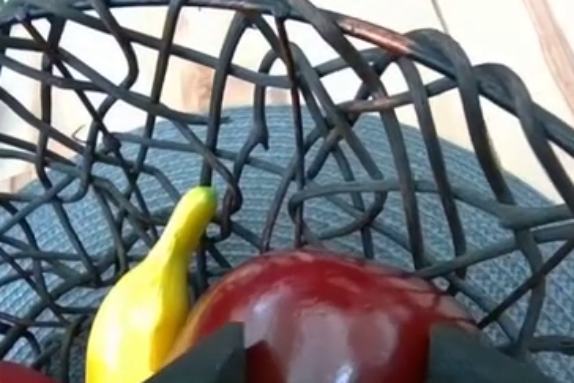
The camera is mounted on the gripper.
Operator: To swap the banana at (142, 306) and the darker red apple at (327, 331), which way should someone at the camera slide the darker red apple at (327, 331), right or left?
Robot: Left.
Operator: If this photo were flipped left-to-right, would the darker red apple at (327, 331) appear to the right or left of the banana at (142, 306)?
Robot: Left.
